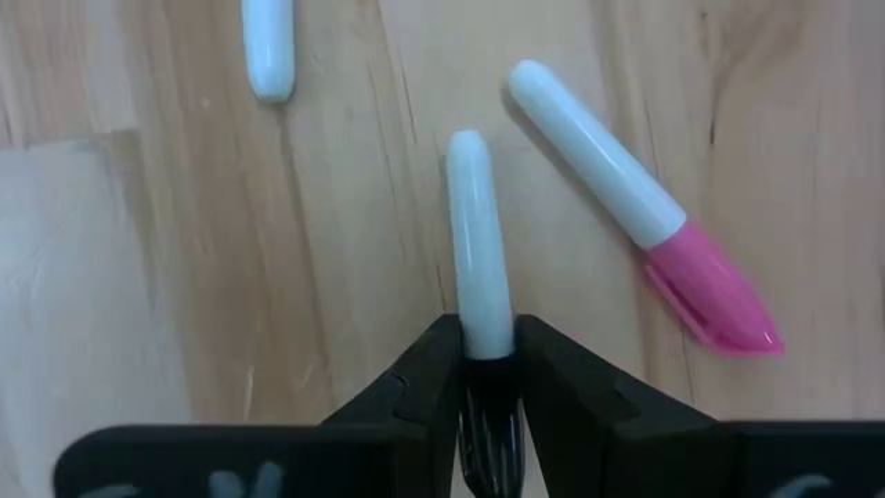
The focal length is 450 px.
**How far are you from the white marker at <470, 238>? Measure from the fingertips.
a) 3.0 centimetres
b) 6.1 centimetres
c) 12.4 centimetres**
a

